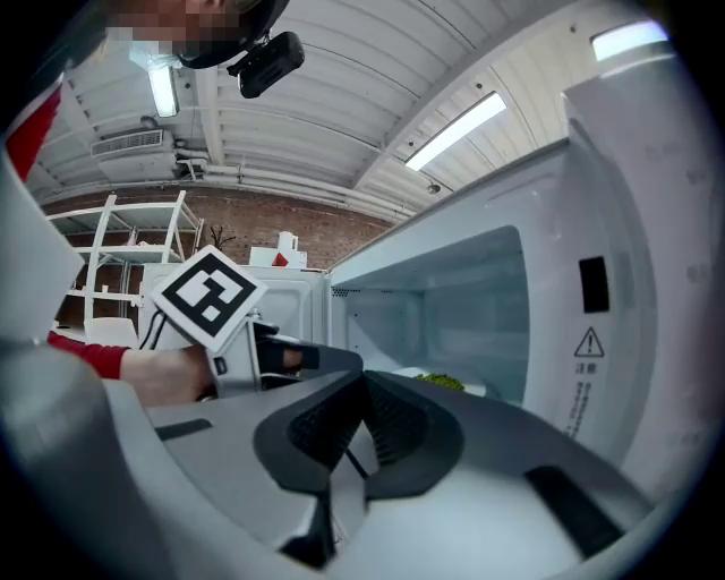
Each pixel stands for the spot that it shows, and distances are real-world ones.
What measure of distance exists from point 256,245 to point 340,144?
160.1 centimetres

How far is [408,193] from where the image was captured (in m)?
2.65

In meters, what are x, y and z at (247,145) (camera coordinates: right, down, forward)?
(-1.380, -1.708, 1.485)

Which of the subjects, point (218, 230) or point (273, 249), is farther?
point (218, 230)

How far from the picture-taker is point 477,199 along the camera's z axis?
8.2 cm

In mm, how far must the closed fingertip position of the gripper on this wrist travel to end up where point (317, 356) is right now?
64

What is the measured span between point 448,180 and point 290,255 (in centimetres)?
254.2

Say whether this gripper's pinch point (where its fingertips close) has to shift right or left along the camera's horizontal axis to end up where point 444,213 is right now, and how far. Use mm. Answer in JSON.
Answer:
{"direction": "right", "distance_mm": 63}

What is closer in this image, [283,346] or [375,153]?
[283,346]

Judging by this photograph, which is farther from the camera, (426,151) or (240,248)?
(240,248)

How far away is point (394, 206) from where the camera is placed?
8.198ft

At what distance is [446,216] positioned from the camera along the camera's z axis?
0.337ft

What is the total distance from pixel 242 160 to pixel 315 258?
59.69 inches

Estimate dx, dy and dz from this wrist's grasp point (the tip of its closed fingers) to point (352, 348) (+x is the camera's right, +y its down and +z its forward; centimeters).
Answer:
(-0.9, 6.4, 20.5)

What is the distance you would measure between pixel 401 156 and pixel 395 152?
4.41 inches

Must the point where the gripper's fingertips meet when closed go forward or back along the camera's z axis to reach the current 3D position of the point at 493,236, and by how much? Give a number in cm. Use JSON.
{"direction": "back", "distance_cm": 2.1}

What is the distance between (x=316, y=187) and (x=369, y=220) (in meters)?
1.06

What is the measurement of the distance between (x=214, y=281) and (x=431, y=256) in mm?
175

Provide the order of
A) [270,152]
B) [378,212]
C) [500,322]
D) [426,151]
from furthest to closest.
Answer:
1. [378,212]
2. [270,152]
3. [426,151]
4. [500,322]

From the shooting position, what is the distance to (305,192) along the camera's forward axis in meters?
2.00

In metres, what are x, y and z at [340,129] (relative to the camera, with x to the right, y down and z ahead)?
(-0.231, -1.723, 1.482)

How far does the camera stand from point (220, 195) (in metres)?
1.70

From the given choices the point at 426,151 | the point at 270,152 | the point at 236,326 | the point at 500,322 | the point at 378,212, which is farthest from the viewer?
the point at 378,212

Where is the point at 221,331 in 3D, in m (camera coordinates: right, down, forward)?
(-0.097, 0.031, 0.097)

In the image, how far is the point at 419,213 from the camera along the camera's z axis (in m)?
0.12

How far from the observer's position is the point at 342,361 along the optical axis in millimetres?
169

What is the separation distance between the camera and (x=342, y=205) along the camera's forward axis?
95.24 inches
